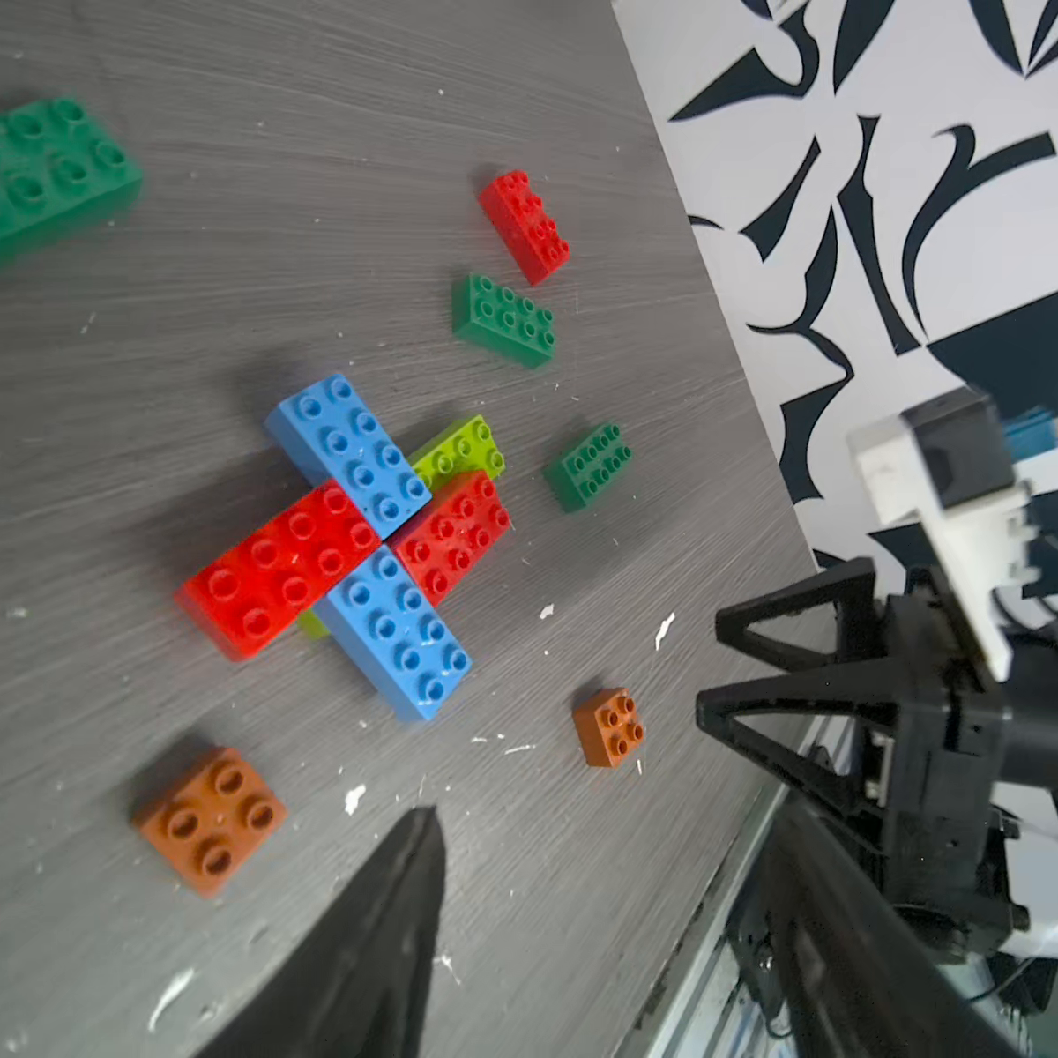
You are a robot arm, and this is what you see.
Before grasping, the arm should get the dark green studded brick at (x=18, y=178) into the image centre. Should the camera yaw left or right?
left
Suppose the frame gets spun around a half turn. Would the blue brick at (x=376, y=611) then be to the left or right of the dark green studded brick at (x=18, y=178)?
left
